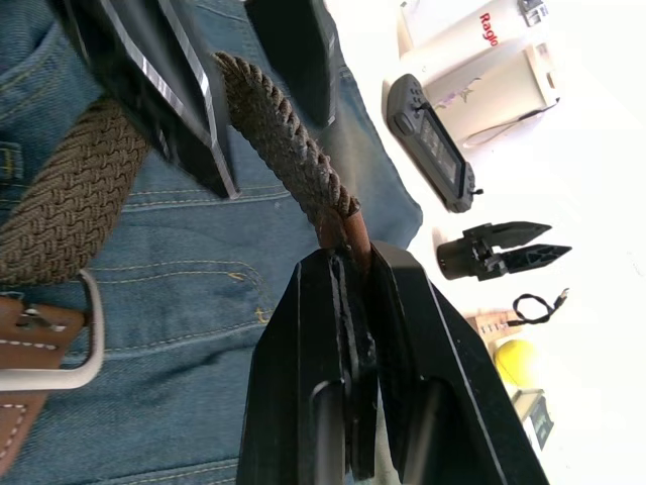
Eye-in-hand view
Q: Depth difference? pixel 482,263 vs. pixel 123,387. [mm]
A: 304 mm.
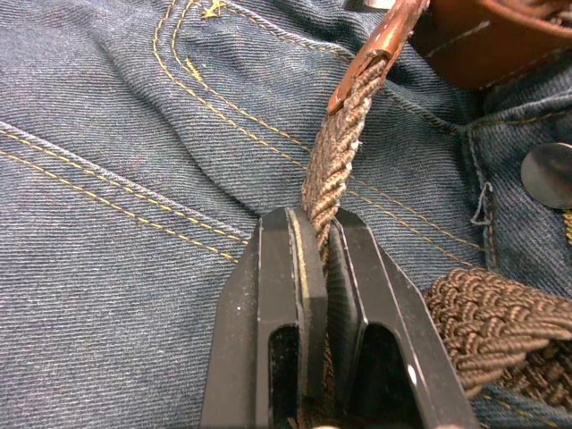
Q: Depth difference? pixel 289,102 vs. pixel 298,357. [mm]
A: 55 mm.
